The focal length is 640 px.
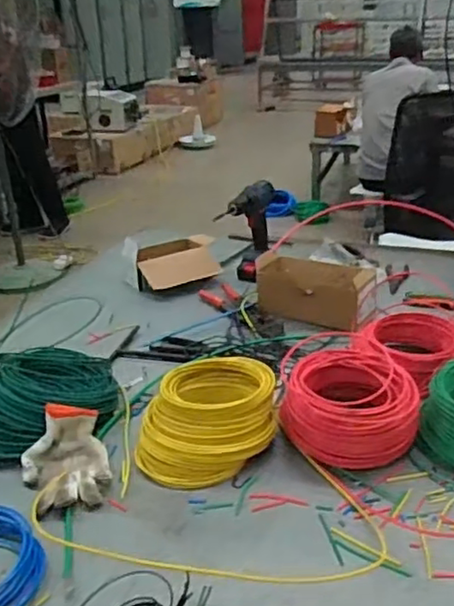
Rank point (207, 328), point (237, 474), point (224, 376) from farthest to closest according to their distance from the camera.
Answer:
point (207, 328), point (224, 376), point (237, 474)

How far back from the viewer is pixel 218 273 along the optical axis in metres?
1.46

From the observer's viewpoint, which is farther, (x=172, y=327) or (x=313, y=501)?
(x=172, y=327)

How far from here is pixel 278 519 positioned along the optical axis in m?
0.77

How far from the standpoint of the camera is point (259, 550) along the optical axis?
72.2 cm

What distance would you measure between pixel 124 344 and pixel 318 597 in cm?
64.7

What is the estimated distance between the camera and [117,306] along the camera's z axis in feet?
4.36

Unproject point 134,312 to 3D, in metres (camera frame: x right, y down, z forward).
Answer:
(-0.186, 0.020, 1.312)

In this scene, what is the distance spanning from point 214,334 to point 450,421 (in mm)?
492

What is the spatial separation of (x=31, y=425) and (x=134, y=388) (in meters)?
0.17

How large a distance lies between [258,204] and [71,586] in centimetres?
94.4

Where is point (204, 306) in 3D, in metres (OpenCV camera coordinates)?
(-0.046, 0.008, 1.334)

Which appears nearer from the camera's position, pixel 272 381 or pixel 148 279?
pixel 272 381

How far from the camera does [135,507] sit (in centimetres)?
78.5

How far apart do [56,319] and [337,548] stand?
2.089 ft

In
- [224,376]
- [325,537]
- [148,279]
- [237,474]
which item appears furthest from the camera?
[148,279]

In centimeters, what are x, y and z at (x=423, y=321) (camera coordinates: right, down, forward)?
(32.5, 3.2, 105.1)

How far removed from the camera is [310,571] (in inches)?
27.16

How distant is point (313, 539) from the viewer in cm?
73.3

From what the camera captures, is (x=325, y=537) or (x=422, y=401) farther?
(x=422, y=401)

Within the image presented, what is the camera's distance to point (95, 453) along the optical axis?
850mm

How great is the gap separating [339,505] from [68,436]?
38.0 centimetres

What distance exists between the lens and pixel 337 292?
122.2cm
